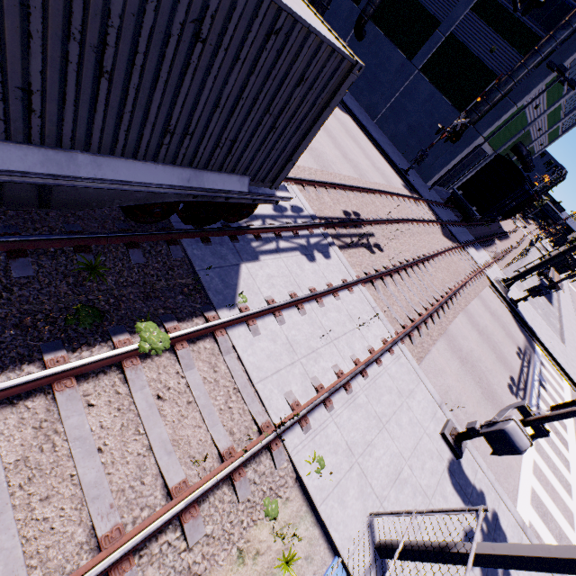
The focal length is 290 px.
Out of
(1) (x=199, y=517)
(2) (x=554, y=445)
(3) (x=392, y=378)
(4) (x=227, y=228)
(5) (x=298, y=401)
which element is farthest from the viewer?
(2) (x=554, y=445)

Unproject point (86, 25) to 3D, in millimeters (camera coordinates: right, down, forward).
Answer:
(-1844, -2405, 2641)

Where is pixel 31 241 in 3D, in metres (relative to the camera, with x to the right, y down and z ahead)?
(-3.73, -0.67, 4.18)

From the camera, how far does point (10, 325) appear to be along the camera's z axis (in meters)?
3.70

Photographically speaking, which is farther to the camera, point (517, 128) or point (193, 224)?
point (517, 128)

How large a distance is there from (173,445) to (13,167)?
152 inches

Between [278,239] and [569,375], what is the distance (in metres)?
21.5

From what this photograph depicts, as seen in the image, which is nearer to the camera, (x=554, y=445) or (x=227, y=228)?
(x=227, y=228)

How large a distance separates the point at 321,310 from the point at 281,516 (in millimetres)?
4278

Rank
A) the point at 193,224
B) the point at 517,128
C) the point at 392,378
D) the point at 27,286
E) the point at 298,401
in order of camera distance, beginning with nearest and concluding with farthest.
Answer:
the point at 27,286, the point at 298,401, the point at 193,224, the point at 392,378, the point at 517,128

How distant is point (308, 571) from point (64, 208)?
20.4 feet

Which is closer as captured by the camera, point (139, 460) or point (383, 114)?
point (139, 460)

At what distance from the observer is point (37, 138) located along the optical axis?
3178 millimetres

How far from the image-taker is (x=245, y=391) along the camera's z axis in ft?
16.3

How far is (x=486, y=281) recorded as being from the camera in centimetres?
1942

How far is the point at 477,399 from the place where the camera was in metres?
10.1

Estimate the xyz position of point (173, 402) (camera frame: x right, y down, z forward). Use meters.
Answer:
(-1.70, 1.70, 4.26)

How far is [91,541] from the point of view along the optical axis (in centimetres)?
306

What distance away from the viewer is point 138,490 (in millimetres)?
3498

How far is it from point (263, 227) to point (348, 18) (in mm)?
31775

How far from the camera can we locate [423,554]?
4164 mm

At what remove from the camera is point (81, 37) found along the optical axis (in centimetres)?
267

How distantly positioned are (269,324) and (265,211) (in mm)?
3742
